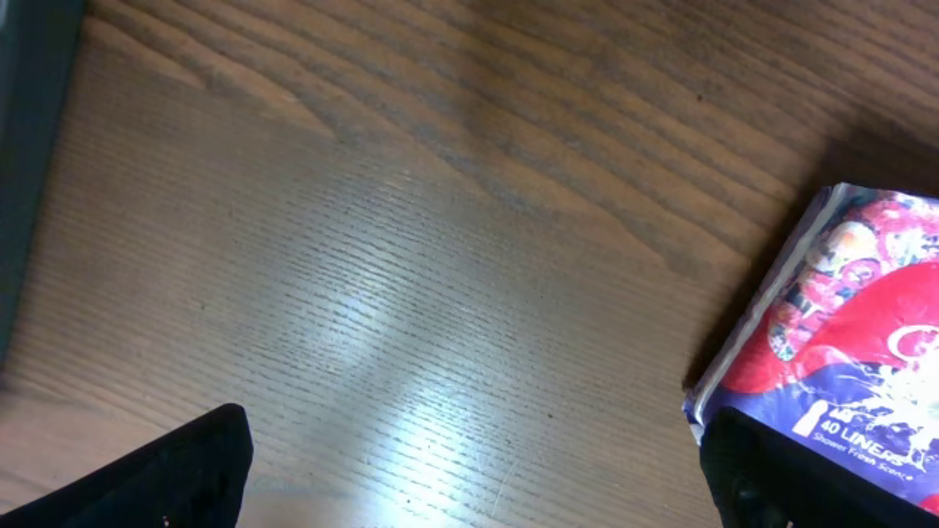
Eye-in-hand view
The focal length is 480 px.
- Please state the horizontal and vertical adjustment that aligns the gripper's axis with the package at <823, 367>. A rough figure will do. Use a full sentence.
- The in-plane displacement from the gripper axis to the package at <823, 367> amounts to 13 cm right and 4 cm down.
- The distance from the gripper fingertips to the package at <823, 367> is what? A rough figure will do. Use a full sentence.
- Right now, the package at <823, 367> is 16 cm from the gripper tips.
